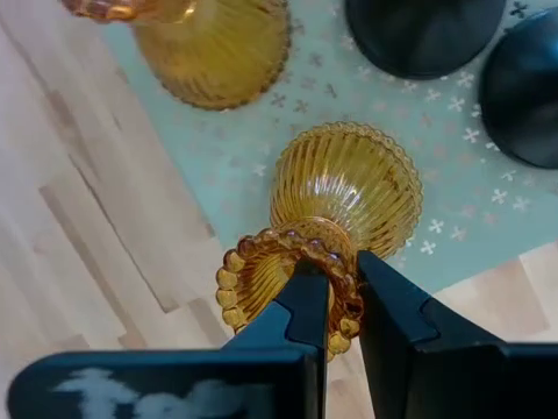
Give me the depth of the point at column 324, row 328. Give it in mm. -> 65 mm
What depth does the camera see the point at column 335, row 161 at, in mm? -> 133 mm
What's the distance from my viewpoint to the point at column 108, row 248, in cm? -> 36.1 cm
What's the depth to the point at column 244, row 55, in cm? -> 15.1 cm
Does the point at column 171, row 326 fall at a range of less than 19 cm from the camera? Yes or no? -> no
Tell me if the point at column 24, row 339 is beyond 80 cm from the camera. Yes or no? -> no
